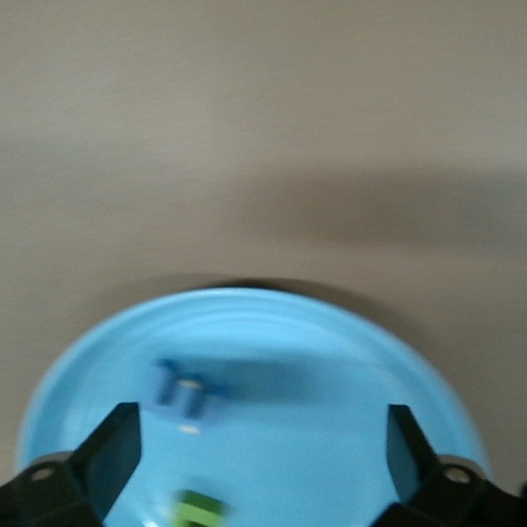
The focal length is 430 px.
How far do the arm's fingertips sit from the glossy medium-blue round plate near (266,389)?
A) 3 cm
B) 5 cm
A)
